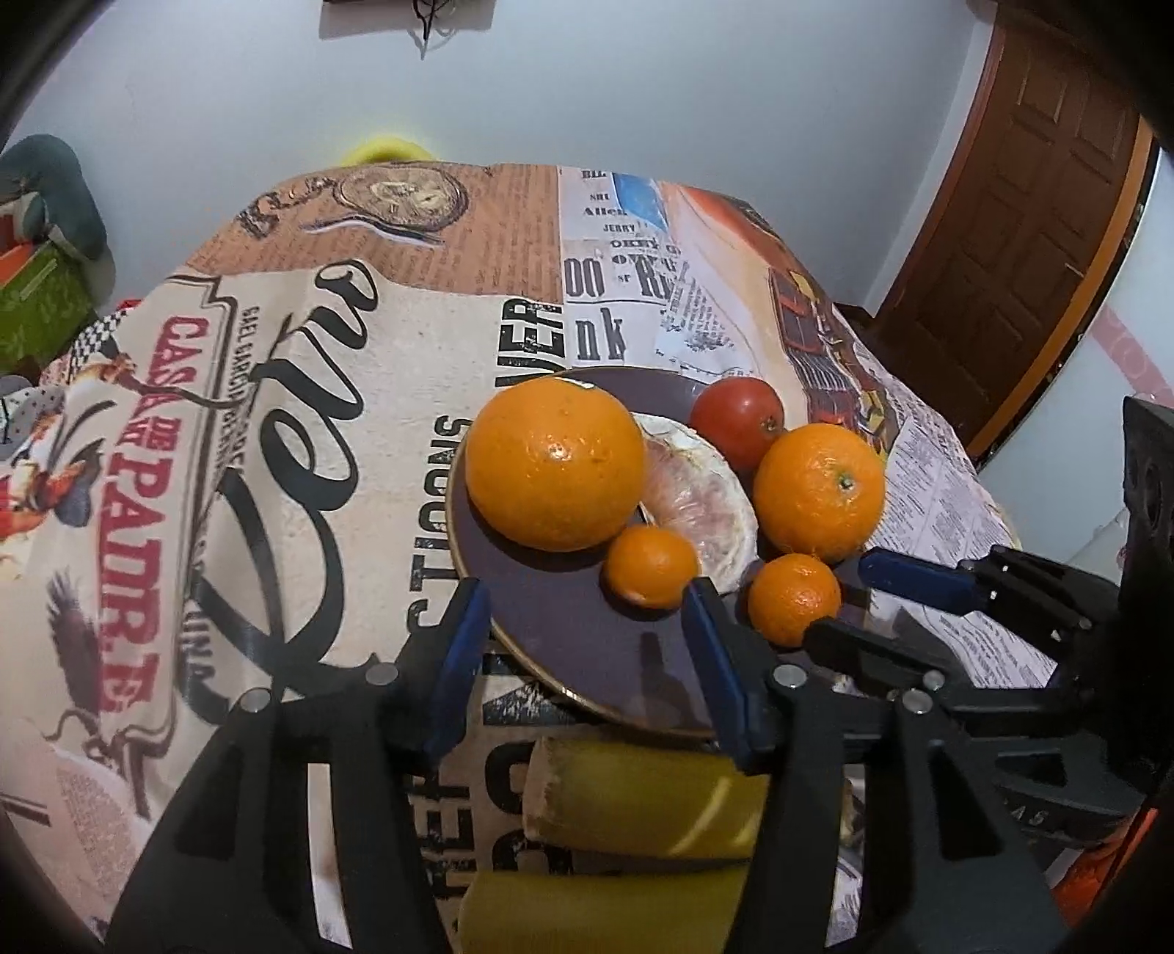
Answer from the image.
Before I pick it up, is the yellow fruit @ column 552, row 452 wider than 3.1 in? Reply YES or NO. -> NO.
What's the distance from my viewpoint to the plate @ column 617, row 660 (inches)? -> Roughly 5.7 in from the viewpoint.
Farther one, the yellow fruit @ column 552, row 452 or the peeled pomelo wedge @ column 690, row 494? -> It would be the peeled pomelo wedge.
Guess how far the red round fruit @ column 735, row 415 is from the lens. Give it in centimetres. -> Roughly 20.1 cm from the viewpoint.
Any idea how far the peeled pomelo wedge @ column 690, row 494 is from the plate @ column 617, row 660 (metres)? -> 0.078 m
